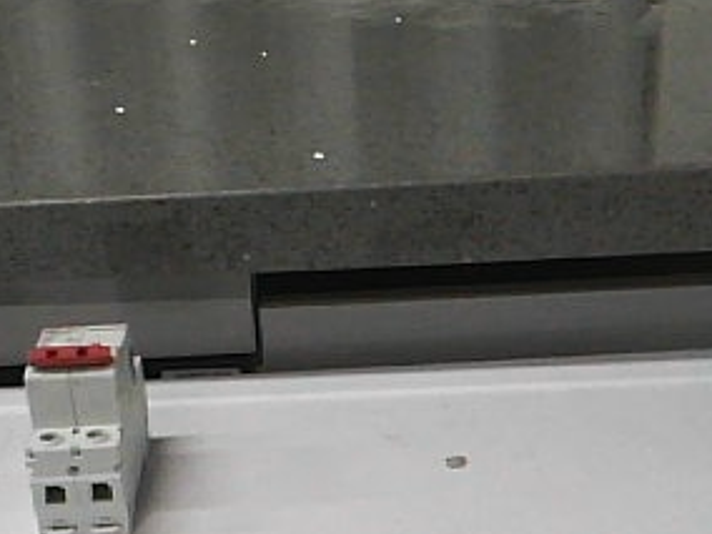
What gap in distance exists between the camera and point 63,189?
563mm

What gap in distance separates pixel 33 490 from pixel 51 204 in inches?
5.68

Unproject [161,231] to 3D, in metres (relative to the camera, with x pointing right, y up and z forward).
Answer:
(-0.087, 0.016, 0.552)

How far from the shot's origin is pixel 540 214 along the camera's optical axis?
555 mm

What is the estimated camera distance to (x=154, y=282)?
578mm

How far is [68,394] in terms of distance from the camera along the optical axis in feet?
1.510

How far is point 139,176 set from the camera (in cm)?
57.5

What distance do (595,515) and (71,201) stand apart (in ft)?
0.854

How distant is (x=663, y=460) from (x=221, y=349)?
212 mm

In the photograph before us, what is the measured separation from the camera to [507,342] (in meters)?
0.599

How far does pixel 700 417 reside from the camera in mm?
542

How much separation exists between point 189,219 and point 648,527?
234 millimetres

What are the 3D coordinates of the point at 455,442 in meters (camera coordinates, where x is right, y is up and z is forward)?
(0.042, -0.075, 0.528)

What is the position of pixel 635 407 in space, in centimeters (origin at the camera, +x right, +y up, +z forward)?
(12.3, -6.2, 55.3)

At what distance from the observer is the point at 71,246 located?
0.553 m

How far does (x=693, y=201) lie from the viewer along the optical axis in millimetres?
554
